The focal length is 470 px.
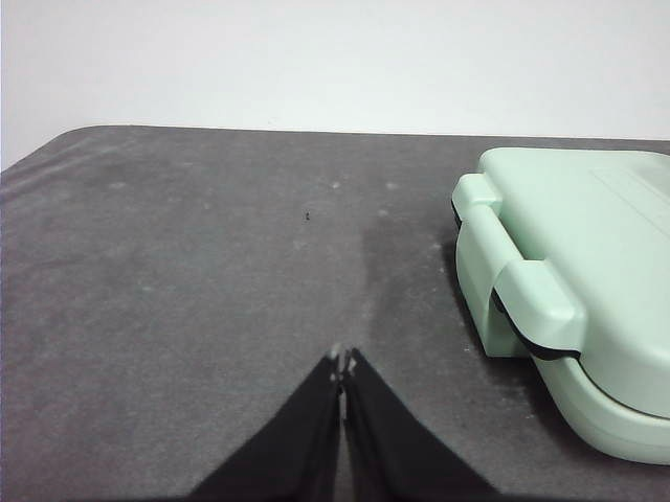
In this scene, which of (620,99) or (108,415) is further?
(620,99)

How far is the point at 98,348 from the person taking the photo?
303 mm

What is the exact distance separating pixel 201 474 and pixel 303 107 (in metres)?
0.559

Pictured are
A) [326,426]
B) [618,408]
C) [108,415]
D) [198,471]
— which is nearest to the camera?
[326,426]

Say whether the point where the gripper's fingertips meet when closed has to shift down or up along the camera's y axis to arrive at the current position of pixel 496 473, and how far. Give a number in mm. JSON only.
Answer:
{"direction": "down", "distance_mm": 81}

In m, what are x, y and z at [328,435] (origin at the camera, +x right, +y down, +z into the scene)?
(-0.003, 0.035, 0.091)

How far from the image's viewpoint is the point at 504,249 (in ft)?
0.921

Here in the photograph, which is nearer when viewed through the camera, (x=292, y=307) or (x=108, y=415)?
(x=108, y=415)

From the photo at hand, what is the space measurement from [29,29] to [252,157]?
13.61 inches

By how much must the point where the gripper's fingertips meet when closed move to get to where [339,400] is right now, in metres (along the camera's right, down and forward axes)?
(-0.002, 0.003, -0.019)

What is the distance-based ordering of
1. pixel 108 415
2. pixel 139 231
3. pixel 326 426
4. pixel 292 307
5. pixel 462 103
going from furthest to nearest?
pixel 462 103
pixel 139 231
pixel 292 307
pixel 108 415
pixel 326 426

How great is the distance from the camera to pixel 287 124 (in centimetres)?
70.3

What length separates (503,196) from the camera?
13.02 inches

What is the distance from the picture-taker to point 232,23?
0.631m

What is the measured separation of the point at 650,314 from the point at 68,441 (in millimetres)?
285

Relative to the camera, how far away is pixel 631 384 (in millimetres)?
196

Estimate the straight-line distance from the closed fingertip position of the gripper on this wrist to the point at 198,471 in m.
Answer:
0.153

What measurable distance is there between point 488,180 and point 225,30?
1.492 feet

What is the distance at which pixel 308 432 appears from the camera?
0.081 meters

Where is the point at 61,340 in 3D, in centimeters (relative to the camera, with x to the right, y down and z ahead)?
(-18.1, 5.7, 30.8)

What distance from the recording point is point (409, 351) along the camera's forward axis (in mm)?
310

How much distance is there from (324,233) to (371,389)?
349 millimetres

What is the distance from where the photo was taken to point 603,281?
0.227 metres

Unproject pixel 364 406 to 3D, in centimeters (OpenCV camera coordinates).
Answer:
(0.4, 2.9, 8.9)

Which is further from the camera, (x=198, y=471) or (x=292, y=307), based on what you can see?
(x=292, y=307)

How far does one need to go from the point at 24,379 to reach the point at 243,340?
12.7cm

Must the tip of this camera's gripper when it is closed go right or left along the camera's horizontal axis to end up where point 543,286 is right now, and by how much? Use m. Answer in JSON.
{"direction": "right", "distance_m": 0.099}
